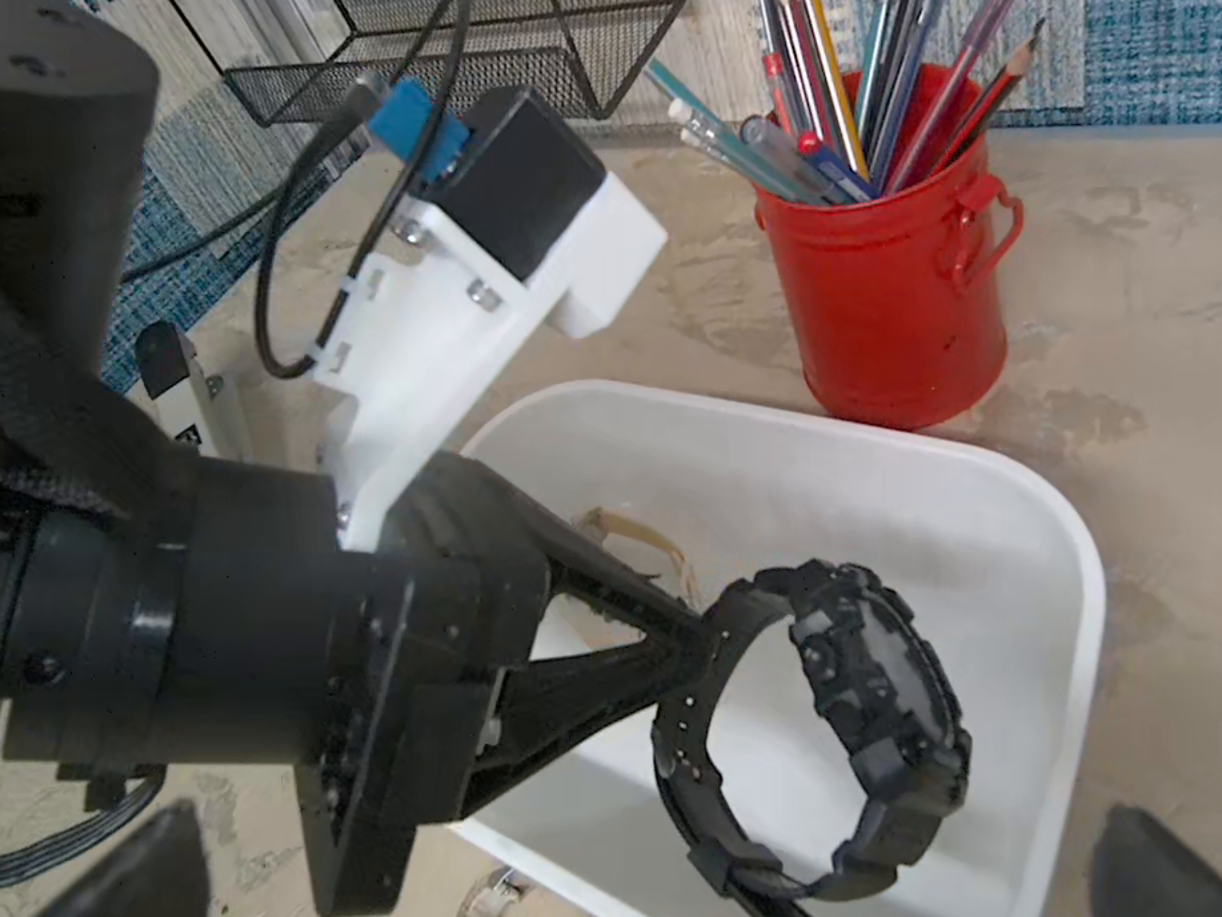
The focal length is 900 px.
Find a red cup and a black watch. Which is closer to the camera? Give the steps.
Red cup: at (884, 267), depth ≈ 34.7 cm
Black watch: at (866, 656), depth ≈ 22.4 cm
Compare the depths: 22.4 < 34.7
Answer: black watch
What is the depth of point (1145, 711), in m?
0.292
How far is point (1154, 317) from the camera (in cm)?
39.9
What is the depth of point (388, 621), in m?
0.166
